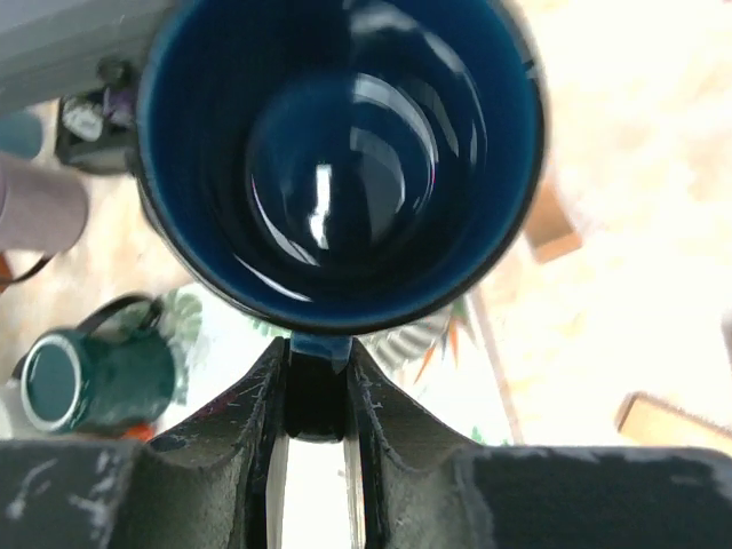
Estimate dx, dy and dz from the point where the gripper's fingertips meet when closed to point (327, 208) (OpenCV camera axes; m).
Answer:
(0.004, -0.040, -0.010)

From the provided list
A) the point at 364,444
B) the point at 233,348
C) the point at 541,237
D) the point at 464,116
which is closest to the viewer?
the point at 364,444

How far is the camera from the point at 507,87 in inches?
4.64

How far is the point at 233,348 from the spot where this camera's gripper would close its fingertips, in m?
0.267

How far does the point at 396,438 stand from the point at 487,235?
57 mm

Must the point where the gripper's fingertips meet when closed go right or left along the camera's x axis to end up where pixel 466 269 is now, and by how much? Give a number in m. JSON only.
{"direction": "right", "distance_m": 0.037}

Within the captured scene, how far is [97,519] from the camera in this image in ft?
0.097

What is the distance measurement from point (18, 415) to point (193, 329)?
0.488 ft

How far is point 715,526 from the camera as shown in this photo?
32mm

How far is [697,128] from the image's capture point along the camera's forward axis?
0.989ft

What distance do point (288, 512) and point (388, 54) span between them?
0.338 metres

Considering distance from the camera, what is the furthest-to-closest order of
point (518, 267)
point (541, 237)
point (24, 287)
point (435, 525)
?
point (24, 287)
point (518, 267)
point (541, 237)
point (435, 525)

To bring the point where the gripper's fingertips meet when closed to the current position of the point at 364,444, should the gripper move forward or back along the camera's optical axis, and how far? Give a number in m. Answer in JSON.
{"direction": "back", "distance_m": 0.068}

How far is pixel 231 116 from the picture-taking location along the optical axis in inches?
5.07

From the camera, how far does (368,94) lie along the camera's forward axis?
13.8 centimetres

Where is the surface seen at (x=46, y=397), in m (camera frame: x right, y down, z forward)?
(-0.240, 0.092, 0.352)

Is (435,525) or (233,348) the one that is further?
(233,348)

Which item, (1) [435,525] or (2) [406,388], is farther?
(2) [406,388]

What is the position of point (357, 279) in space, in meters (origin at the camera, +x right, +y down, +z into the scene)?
(-0.003, 0.001, 0.136)

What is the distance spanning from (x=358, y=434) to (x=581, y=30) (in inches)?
13.26

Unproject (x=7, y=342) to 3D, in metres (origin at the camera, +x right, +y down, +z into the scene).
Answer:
(-0.394, 0.075, 0.511)

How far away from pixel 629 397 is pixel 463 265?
0.786 ft

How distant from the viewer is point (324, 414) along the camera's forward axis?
123mm

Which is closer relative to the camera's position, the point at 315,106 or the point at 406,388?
the point at 315,106

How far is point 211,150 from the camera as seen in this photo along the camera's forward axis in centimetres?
12.6

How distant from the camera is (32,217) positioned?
1.401 ft

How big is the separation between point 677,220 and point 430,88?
235 mm
